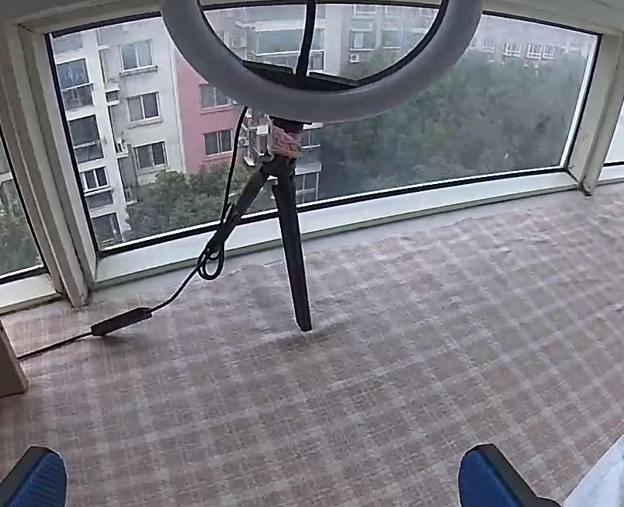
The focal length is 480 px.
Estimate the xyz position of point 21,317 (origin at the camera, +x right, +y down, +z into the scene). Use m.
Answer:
(-0.346, 0.069, 0.489)

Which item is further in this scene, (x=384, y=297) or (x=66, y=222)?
(x=384, y=297)

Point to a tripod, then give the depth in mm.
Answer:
(286, 174), 454 mm

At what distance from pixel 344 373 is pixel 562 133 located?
65.8 cm

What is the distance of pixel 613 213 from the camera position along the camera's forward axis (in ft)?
2.573

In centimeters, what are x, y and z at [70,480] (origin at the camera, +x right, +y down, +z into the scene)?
(-21.0, 19.5, 34.2)

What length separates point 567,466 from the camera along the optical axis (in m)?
0.381

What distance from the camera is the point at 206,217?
0.604 meters

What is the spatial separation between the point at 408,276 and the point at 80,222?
40.0 centimetres

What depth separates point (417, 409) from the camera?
43.3 cm

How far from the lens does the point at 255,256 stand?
60.3 cm

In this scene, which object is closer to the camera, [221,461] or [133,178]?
[221,461]

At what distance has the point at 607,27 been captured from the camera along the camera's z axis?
61.4cm

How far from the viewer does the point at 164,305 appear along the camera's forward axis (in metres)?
0.524

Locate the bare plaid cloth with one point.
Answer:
(270,389)

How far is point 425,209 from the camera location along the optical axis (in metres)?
0.697

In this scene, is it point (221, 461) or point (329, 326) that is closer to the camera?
point (221, 461)

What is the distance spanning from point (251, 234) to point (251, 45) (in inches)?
9.54

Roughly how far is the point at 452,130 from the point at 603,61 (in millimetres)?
357
